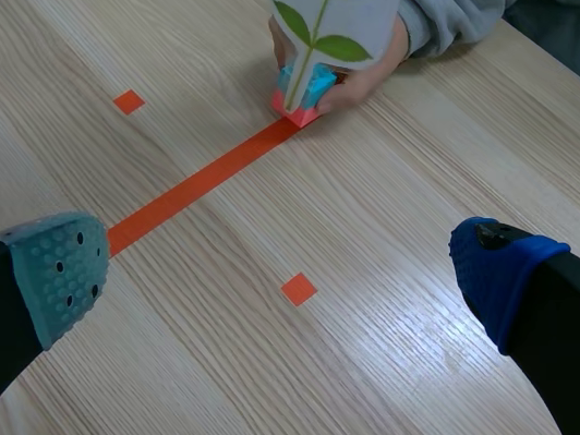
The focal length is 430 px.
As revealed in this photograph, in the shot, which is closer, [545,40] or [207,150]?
[207,150]

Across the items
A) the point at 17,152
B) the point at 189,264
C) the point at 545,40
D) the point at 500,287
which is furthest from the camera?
the point at 545,40

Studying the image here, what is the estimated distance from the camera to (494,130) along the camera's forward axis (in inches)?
15.72

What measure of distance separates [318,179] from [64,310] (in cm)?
27.3

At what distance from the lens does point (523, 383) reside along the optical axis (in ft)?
0.97

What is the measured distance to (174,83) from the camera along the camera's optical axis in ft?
1.28

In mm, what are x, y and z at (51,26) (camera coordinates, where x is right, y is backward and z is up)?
(-219, -405, 176)

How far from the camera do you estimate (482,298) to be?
0.316 ft

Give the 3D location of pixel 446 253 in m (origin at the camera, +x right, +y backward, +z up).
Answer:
(0.127, -0.337, -0.029)

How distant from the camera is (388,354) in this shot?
0.30m

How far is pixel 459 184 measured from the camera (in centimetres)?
36.8

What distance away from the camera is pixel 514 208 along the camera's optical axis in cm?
36.2

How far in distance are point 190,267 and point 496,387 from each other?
0.24m

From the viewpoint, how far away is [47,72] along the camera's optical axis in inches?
15.00

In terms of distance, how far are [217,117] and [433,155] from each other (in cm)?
19.5

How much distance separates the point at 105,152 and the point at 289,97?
0.505 feet

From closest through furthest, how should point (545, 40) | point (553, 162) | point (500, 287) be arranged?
1. point (500, 287)
2. point (553, 162)
3. point (545, 40)

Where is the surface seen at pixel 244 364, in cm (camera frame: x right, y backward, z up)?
(-3.0, -28.8, -9.9)

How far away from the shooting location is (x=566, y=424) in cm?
7.4

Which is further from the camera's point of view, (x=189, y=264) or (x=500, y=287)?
(x=189, y=264)

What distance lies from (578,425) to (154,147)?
342mm

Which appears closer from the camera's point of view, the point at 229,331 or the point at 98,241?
the point at 98,241

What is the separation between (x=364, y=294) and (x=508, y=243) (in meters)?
0.24
